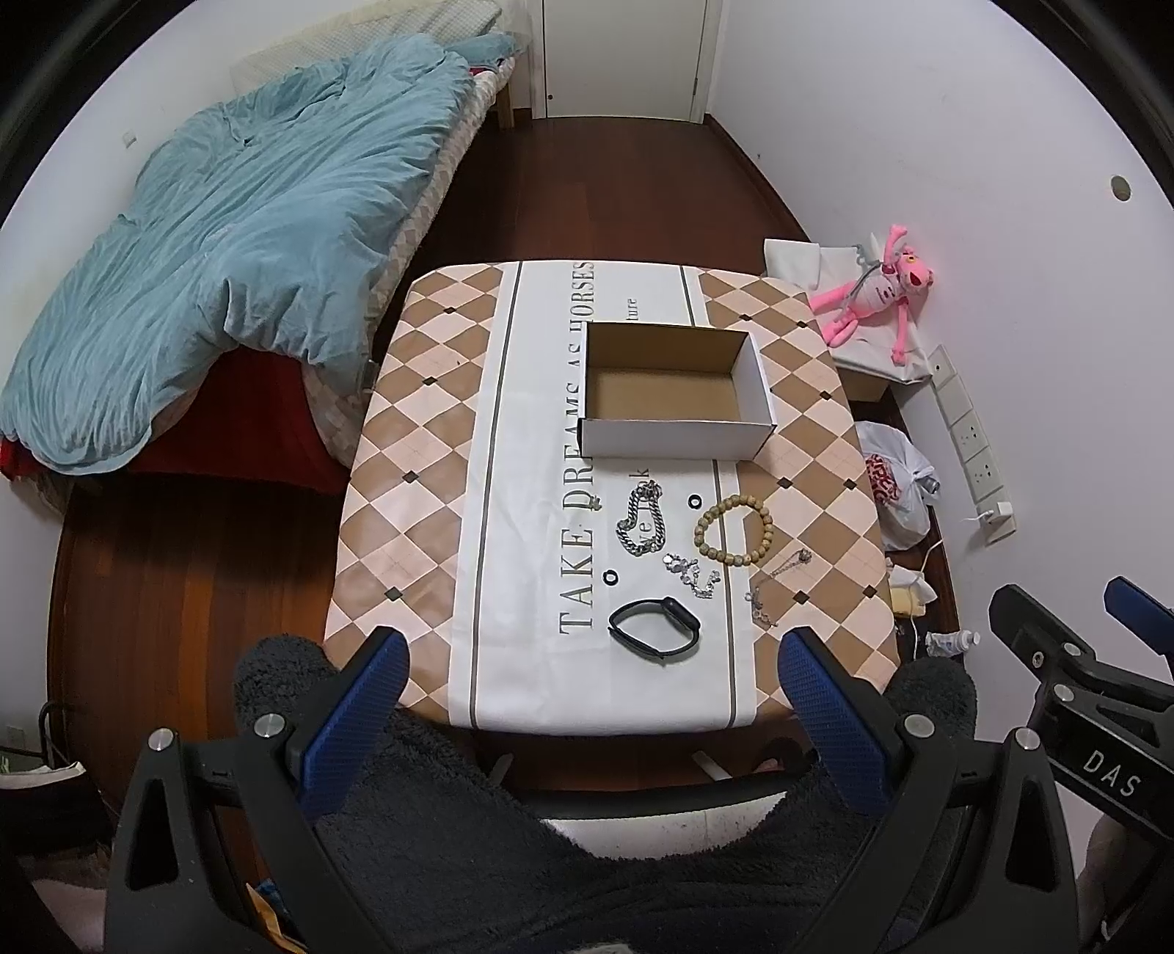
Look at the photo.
Edge to edge, how wide is the black smartwatch, in millimetres? -> 53
How far apart are the cardboard box at 679,392 and the blue quilt at 258,227 in real space, point to point, in millimetres? -> 581
Depth-wise, the cardboard box at 679,392 or the pink plush toy: which comes first? -> cardboard box
